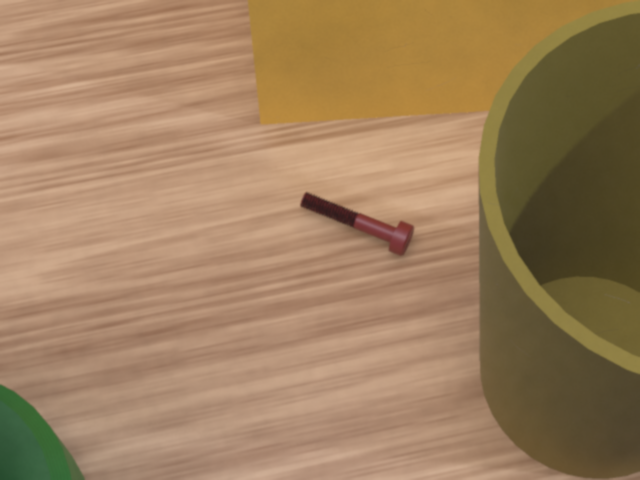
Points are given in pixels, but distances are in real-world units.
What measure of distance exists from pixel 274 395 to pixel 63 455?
62 millimetres

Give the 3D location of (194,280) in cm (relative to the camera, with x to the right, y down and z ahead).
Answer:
(-3.5, 1.1, 32.5)

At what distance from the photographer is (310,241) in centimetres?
33.0

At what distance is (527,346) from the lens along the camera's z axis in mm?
229

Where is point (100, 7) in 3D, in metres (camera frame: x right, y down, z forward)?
(-0.070, -0.074, 0.367)

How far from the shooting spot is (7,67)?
1.172 feet

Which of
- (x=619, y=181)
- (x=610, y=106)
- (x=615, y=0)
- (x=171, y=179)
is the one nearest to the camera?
(x=610, y=106)

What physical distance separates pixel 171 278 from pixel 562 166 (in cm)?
11.6

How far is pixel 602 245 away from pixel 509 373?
0.066 m

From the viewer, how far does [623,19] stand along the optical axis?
9.19 inches

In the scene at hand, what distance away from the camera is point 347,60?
0.320m

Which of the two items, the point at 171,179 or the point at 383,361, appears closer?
the point at 383,361

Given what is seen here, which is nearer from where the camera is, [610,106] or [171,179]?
[610,106]

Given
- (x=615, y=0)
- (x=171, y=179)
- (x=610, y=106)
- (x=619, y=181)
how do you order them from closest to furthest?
(x=610, y=106), (x=619, y=181), (x=615, y=0), (x=171, y=179)

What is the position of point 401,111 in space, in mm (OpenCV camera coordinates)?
(24, -38, 346)

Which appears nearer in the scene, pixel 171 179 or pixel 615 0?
pixel 615 0

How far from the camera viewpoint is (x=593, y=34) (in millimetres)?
234

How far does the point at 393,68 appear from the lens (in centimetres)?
32.5

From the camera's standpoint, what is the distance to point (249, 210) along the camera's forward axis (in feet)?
1.098

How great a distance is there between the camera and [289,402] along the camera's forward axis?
30.9 centimetres

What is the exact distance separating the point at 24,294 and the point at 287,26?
0.105 m

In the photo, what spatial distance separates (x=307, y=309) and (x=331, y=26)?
0.255 ft

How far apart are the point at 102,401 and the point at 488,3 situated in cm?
14.7
